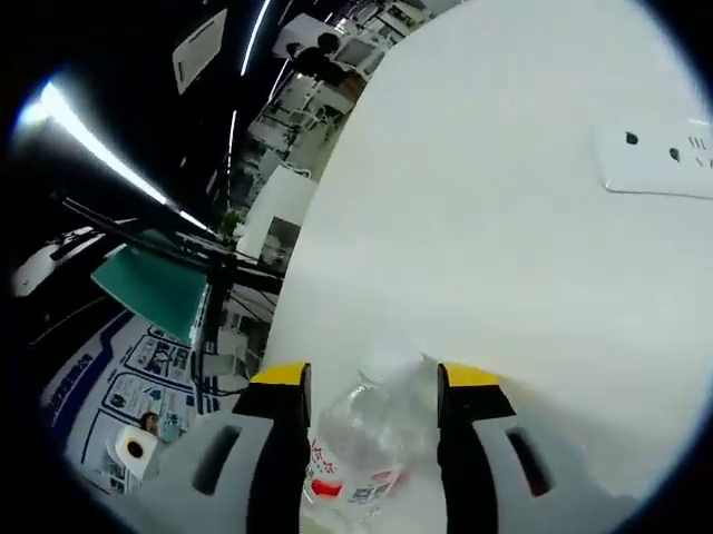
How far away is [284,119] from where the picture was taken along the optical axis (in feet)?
12.794

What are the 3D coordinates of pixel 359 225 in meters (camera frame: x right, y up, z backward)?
(-0.011, 0.039, -0.265)

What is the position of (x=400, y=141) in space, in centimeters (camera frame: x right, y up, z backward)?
(3.7, 14.0, -25.3)

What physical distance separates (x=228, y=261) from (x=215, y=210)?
455.4cm

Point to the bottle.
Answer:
[362, 445]

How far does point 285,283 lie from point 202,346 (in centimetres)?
21.0

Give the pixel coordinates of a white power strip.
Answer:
(657, 156)

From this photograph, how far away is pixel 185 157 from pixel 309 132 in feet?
8.293

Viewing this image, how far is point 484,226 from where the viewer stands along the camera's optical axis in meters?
0.135

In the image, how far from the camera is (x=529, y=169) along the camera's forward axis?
0.114 metres

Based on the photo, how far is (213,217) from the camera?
153.67 inches

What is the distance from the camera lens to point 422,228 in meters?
0.180

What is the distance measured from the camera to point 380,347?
174 millimetres

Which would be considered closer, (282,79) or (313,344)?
(313,344)

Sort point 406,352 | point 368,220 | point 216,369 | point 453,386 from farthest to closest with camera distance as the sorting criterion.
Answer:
point 216,369, point 368,220, point 406,352, point 453,386

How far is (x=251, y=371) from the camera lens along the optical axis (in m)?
1.686

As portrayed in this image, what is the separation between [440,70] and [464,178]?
0.708 ft

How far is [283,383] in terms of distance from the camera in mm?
81
